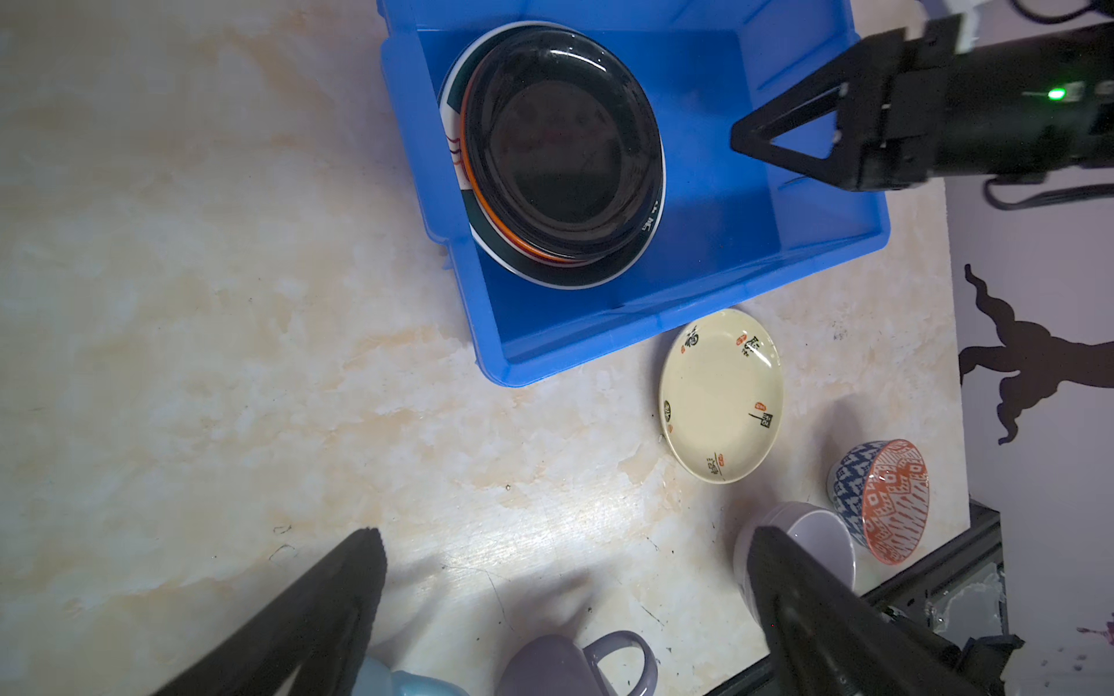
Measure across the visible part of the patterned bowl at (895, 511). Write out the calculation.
Actual span ≈ 12.3 cm
Edge pixels: (854, 447), (918, 543)
Span in pixels = sqrt((918 - 854)^2 + (543 - 447)^2) = 115 px
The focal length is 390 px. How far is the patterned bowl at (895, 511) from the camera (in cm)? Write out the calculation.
Depth = focal length * actual span / span in pixels = 390 * 12.3 / 115 = 41.7 cm
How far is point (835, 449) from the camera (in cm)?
45.1
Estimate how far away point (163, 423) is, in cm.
21.9
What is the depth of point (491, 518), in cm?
29.2
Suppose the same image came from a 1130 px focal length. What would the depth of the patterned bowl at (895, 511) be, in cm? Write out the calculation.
Depth = focal length * actual span / span in pixels = 1130 * 12.3 / 115 = 120.9 cm
